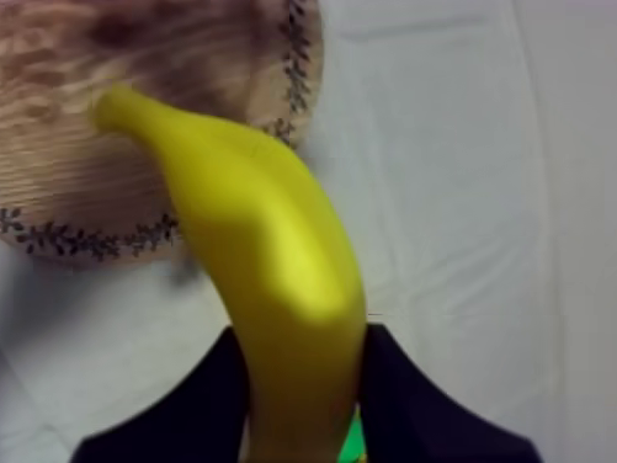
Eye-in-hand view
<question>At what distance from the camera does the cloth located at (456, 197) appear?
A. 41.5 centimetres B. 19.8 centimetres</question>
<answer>A</answer>
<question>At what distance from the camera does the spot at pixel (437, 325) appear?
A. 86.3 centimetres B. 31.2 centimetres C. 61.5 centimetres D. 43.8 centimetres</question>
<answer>D</answer>
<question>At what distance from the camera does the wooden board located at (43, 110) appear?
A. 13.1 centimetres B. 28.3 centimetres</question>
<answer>B</answer>
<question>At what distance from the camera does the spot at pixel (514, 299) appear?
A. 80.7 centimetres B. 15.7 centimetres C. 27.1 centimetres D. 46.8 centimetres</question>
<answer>D</answer>
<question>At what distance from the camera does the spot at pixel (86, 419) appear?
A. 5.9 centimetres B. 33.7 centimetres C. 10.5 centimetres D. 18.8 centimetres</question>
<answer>B</answer>
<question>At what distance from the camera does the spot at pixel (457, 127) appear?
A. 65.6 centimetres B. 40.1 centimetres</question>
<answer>B</answer>
